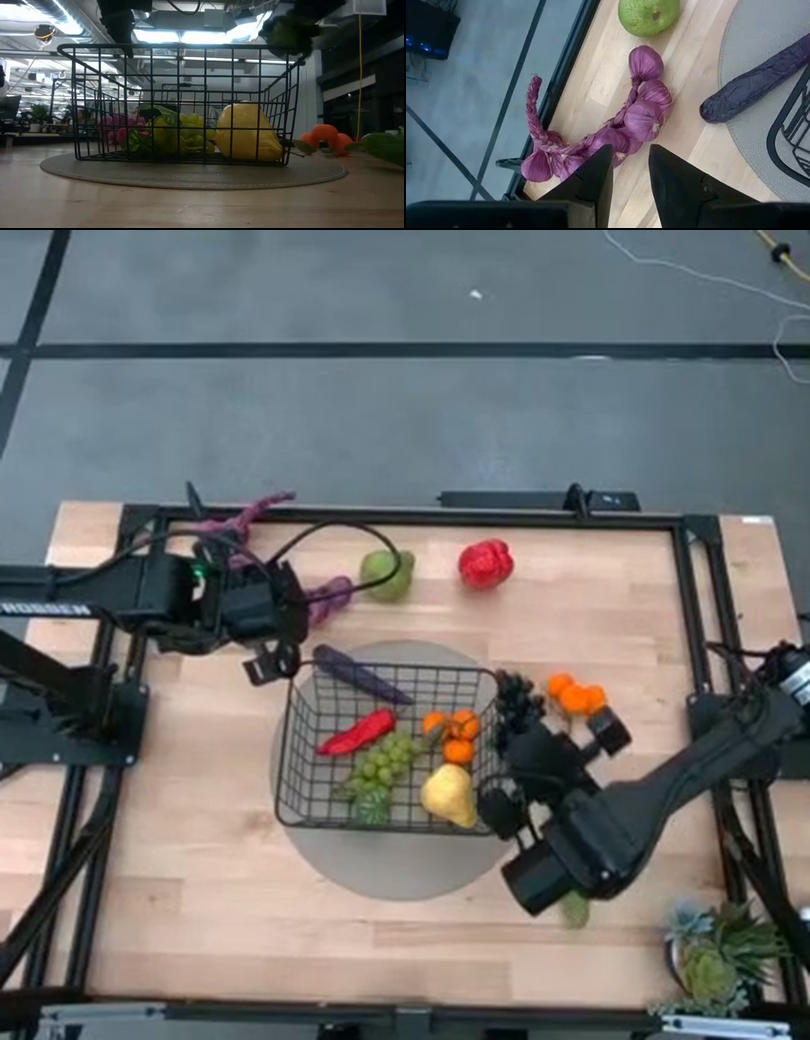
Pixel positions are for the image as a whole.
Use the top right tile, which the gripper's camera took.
vertical aim offset for the dark purple long vegetable near (x=769, y=71), gripper frame ... up: 1.8 centimetres
remaining gripper advance to the green pear near (x=648, y=8) ... 22.0 centimetres
sideways move to the green pear near (x=648, y=8) ... right: 3.9 centimetres
jaw tips to the dark purple long vegetable near (x=769, y=71) forward along the gripper's pointing direction ... 15.0 centimetres
